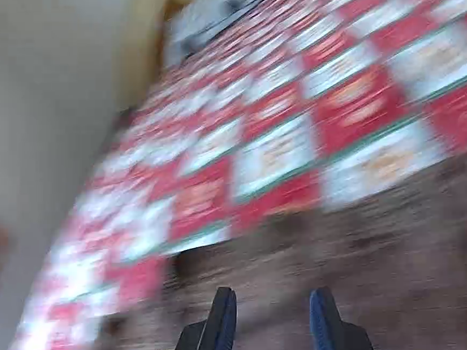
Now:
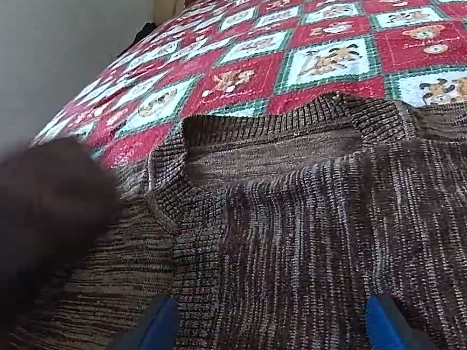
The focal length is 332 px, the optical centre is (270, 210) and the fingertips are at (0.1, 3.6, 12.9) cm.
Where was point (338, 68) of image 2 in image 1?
[284, 162]
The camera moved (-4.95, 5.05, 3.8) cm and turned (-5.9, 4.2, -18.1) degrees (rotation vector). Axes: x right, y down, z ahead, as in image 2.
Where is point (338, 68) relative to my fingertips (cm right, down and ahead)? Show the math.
Same point in image 1: (284, 162)
Lens distortion: too large to triangulate
Depth by eye ≈ 26.1 cm
Right of the camera ≈ 5.8 cm
Down from the camera ≈ -12.2 cm
From the fingertips = (right, down, depth) - fingertips = (5.8, -12.2, 26.1) - (0.1, 3.6, 12.9) = (5.7, -15.8, 13.2) cm
Would the fingertips close on that exact spot? no
